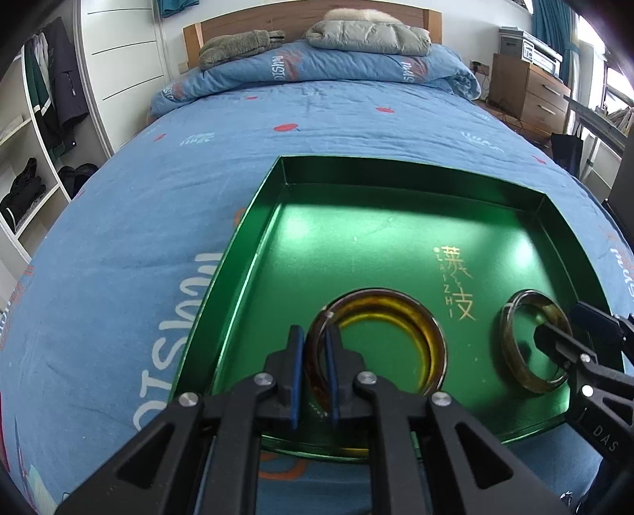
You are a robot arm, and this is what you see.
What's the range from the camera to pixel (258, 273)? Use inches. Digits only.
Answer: 6.4
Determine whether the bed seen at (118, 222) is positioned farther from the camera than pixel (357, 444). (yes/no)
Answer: Yes
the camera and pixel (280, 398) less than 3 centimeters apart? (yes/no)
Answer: No
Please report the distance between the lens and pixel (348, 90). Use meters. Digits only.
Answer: 0.635
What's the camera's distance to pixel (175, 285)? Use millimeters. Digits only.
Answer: 162
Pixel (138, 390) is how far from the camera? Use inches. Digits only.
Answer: 4.2
